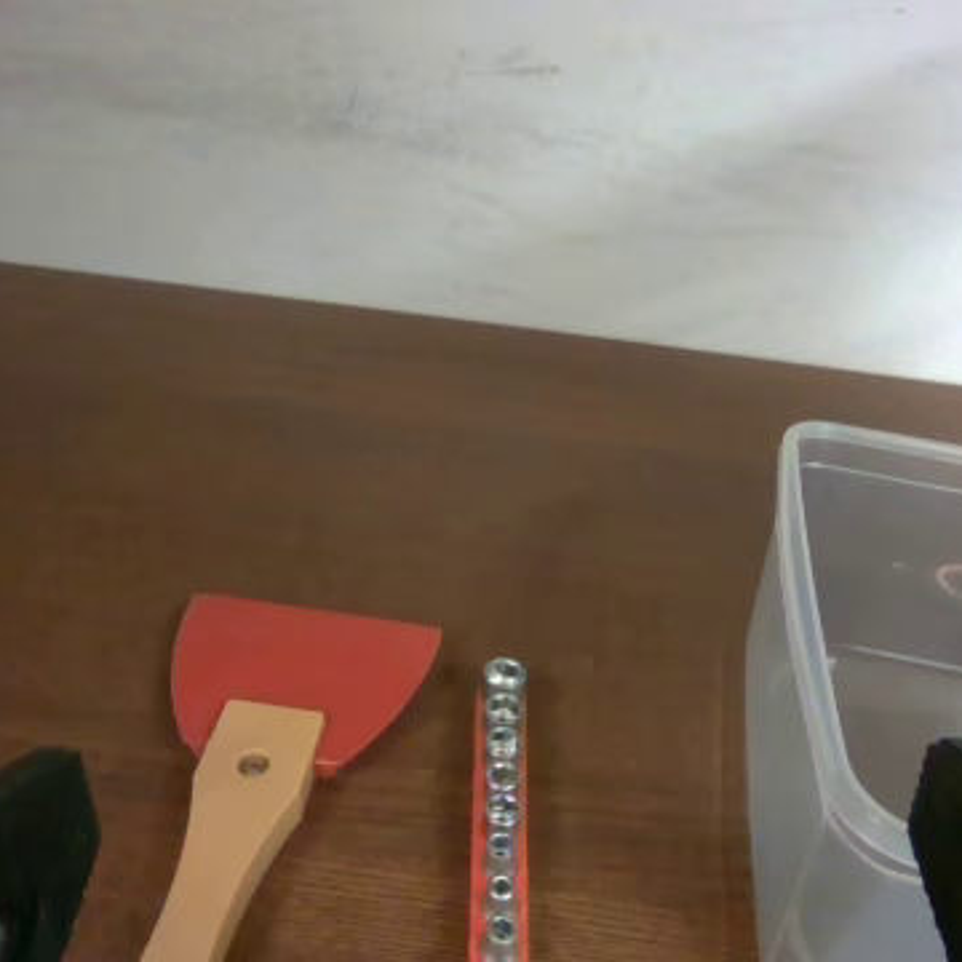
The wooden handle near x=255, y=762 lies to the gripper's left.
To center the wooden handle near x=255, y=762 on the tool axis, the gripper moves 80 mm left and 129 mm down.
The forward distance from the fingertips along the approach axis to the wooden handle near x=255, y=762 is 137 mm.
